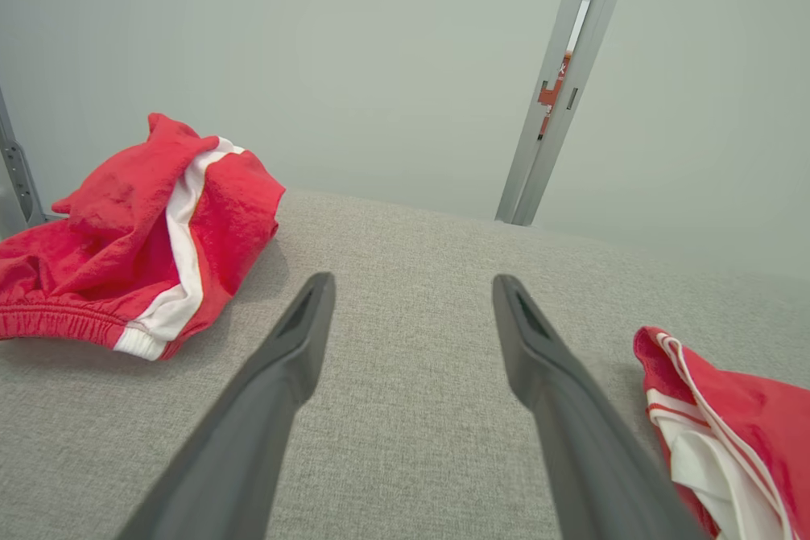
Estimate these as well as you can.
Lengthwise, the garment seen at (121,276) comes in at around 16.0 cm.
The garment seen at (121,276) lies at roughly 21.5 cm from the camera.
